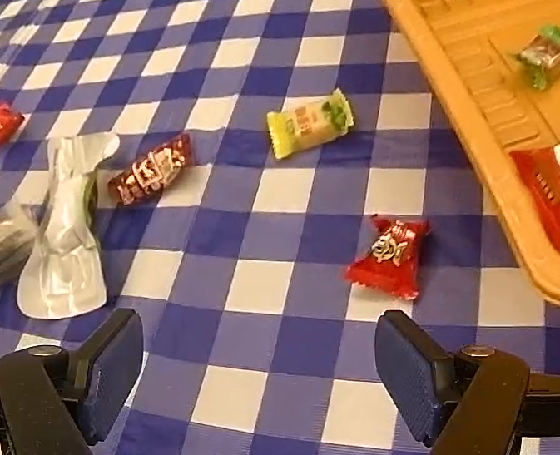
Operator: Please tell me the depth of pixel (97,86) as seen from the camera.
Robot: The distance between the lens and pixel (97,86) is 419 millimeters.
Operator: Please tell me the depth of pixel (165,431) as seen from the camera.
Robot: The distance between the lens and pixel (165,431) is 258 millimeters.
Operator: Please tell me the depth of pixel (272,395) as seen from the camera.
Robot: The distance between the lens and pixel (272,395) is 256 millimeters.
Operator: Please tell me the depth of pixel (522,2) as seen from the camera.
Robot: The distance between the lens and pixel (522,2) is 355 millimeters.
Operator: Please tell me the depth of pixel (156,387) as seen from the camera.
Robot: The distance between the lens and pixel (156,387) is 271 millimeters.
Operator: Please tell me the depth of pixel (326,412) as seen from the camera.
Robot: The distance between the lens and pixel (326,412) is 246 millimeters.
